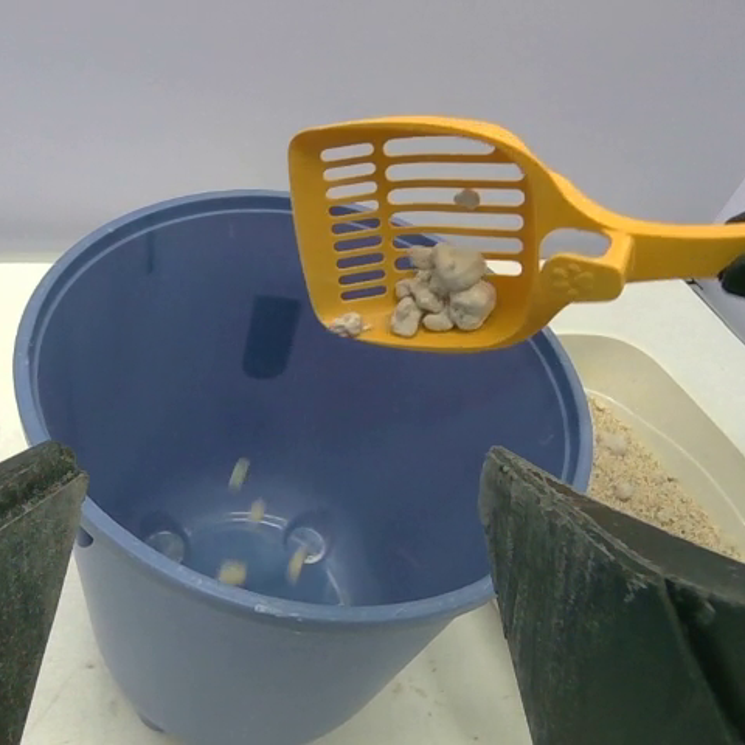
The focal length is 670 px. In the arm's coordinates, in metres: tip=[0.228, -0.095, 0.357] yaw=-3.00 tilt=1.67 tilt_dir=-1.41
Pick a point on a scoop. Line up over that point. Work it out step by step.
Scoop: at (421, 233)
Going straight down, the gripper lands at: (231, 614)
Gap right in the image ~ 0.067 m
Gap up in the image ~ 0.164 m
Image right, in the arm's axes = (cos(yaw), sin(yaw)) = (cos(-3.00), sin(-3.00)) = (-0.990, -0.141)
Image up, in the arm's axes = (-sin(yaw), cos(yaw)) = (0.141, -0.990)
Move = gap right * image right + gap up * image up = 0.067 * (-0.990, -0.141) + 0.164 * (0.141, -0.990) = (-0.043, -0.172) m
New position = tip + move = (0.228, -0.095) + (-0.043, -0.172) = (0.185, -0.267) m
Length of the move = sqrt((-0.043)**2 + (-0.172)**2) = 0.177 m
Lined up before moving (within 0.02 m)? 0.177 >= 0.02, so no
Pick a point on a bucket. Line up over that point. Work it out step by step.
Bucket: at (266, 654)
Going straight down, the gripper lands at: (231, 614)
Gap right in the image ~ 0.017 m
Gap up in the image ~ 0.007 m, after correcting for the viewing angle (in raw pixels, the point is below the landing spot)
Image right, in the arm's axes = (cos(yaw), sin(yaw)) = (cos(-3.00), sin(-3.00)) = (-0.990, -0.141)
Image up, in the arm's axes = (-sin(yaw), cos(yaw)) = (0.141, -0.990)
Move = gap right * image right + gap up * image up = 0.017 * (-0.990, -0.141) + 0.007 * (0.141, -0.990) = (-0.016, -0.009) m
New position = tip + move = (0.228, -0.095) + (-0.016, -0.009) = (0.212, -0.104) m
Length of the move = sqrt((-0.016)**2 + (-0.009)**2) = 0.018 m
Lined up before moving (within 0.02 m)? 0.018 < 0.02, so yes
